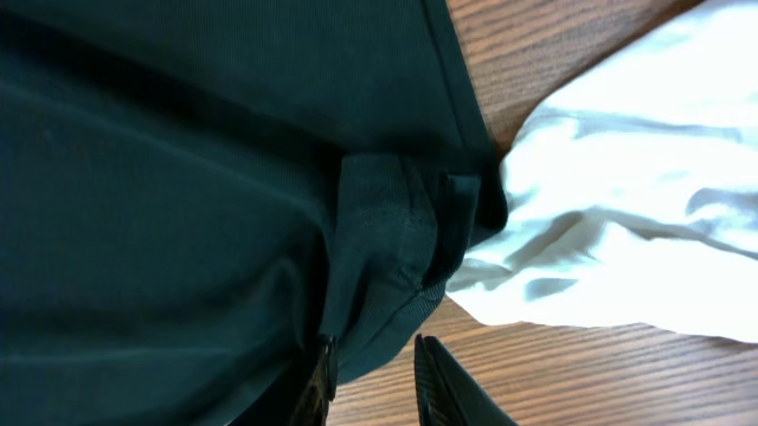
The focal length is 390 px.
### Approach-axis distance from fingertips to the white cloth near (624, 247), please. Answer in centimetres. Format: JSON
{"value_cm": 4.5}

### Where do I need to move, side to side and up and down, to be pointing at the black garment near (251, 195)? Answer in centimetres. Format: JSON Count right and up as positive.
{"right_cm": -5.1, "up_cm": 1.1}

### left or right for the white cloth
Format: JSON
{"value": "right"}

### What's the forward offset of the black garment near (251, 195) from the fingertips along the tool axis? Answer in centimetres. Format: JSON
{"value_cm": 7.5}

